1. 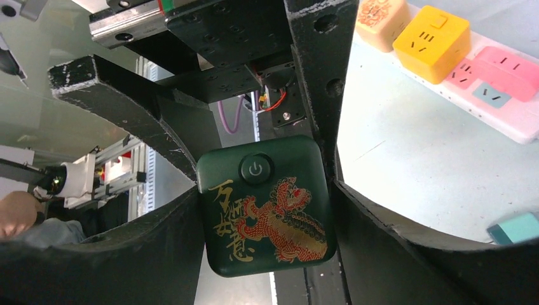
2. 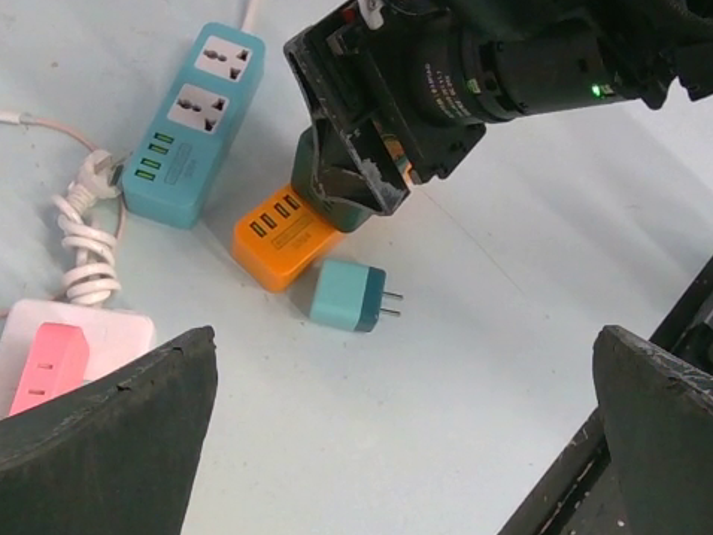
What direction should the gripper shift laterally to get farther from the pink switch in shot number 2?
right
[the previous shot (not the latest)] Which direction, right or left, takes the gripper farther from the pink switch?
left
